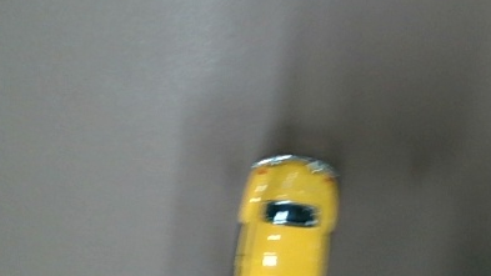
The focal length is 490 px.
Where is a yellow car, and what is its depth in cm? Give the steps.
Pixel: (290, 204)
Edges: (237, 248), (326, 262)
Size in pixels = √((326 − 237)² + (262 − 248)²) = 90 px
Actual size ≈ 4.1 cm
Distance from the camera = focal length × actual size / size in pixels = 490 × 4.1 / 90 = 22.3 cm
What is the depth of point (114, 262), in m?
0.257
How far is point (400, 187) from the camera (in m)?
0.259
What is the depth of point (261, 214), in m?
0.213
